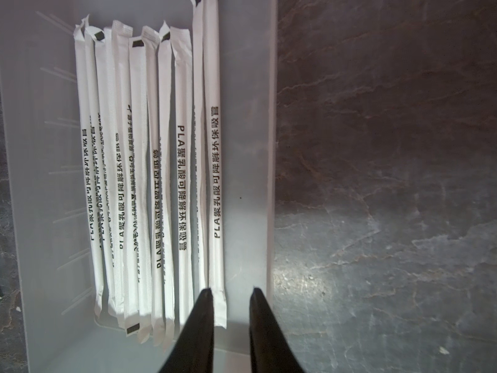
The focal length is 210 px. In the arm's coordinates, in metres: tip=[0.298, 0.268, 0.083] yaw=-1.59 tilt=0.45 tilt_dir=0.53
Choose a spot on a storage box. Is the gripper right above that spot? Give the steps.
Storage box: pixel (41, 162)
Spot straight below the gripper: (252, 245)
Error right in the picture ≈ -0.154 m
Error up in the picture ≈ 0.059 m
Picture right, in the arm's axes = (cos(yaw), sin(yaw)) = (cos(-1.59), sin(-1.59)) = (-0.019, -1.000)
Picture up, in the arm's axes = (-sin(yaw), cos(yaw)) = (1.000, -0.019)
Move = error right * picture right + error up * picture up = -0.154 * (-0.019, -1.000) + 0.059 * (1.000, -0.019) = (0.062, 0.153) m
Target = tip + move = (0.298, 0.268) + (0.062, 0.153) = (0.360, 0.421) m
Length of the move = sqrt(0.062^2 + 0.153^2) = 0.165 m
Lined up (within 0.02 m)? 0.165 >= 0.02, so no
